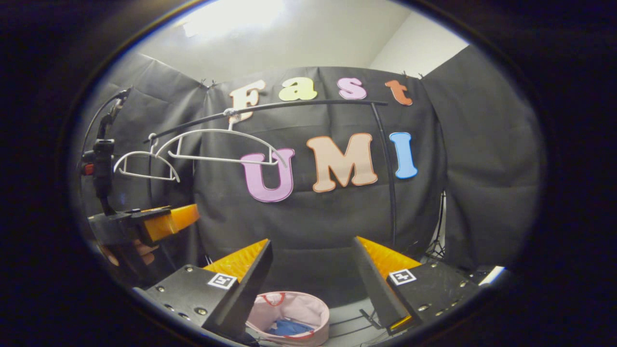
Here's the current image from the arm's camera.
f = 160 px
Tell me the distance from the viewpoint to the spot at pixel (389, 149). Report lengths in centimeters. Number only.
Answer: 76.2
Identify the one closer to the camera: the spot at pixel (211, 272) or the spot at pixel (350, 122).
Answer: spot at pixel (211, 272)
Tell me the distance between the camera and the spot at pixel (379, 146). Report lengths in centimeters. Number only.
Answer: 76.4
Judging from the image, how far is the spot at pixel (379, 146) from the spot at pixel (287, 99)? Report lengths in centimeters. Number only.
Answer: 62.7
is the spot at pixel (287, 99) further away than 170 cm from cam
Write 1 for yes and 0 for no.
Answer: 0
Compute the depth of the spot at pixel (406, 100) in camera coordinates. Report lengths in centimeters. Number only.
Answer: 79.4
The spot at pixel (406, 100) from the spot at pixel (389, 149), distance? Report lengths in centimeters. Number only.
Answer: 49.3
